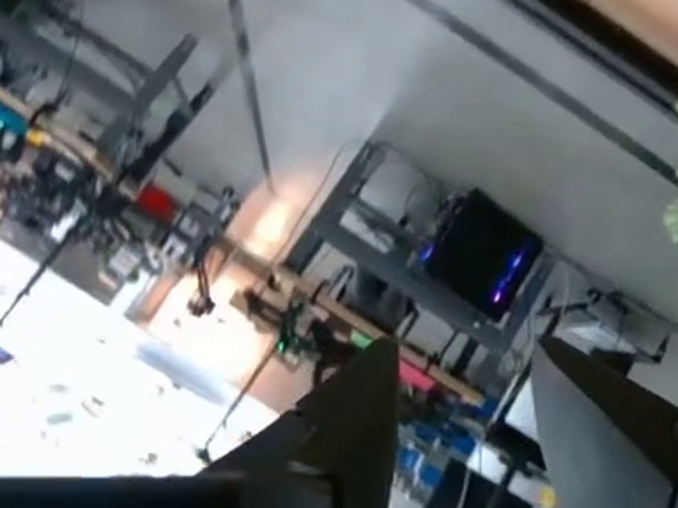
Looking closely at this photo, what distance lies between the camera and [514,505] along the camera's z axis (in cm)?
295.2

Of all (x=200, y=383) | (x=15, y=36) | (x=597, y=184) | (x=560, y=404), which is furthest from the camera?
(x=200, y=383)

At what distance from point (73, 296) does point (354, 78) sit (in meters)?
2.796

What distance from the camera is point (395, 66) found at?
2.244 metres

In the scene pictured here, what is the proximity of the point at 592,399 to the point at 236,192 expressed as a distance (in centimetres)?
443.5

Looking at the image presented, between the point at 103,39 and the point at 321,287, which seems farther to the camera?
the point at 103,39

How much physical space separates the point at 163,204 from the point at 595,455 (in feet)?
14.480

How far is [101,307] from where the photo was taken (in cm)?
431.7

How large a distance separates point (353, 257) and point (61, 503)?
110.44 inches

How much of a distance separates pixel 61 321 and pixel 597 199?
365.2cm

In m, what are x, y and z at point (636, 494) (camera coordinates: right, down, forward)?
(0.034, 0.028, 0.061)

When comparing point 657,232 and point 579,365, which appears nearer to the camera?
point 579,365

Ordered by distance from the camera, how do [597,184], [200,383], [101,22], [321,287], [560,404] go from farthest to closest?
1. [200,383]
2. [101,22]
3. [321,287]
4. [597,184]
5. [560,404]

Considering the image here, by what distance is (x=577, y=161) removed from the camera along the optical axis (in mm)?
2006

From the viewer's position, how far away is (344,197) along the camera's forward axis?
10.128ft

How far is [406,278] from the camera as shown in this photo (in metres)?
2.727

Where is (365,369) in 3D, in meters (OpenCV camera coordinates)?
(0.004, 0.018, 0.089)

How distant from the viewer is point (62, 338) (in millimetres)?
4230

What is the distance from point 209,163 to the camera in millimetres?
4545

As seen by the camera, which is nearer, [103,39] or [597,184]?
[597,184]

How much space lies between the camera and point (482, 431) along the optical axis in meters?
3.007

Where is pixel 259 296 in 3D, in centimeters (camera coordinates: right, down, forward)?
(-44.9, 24.8, 344.1)

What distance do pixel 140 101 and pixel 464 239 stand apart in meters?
1.981
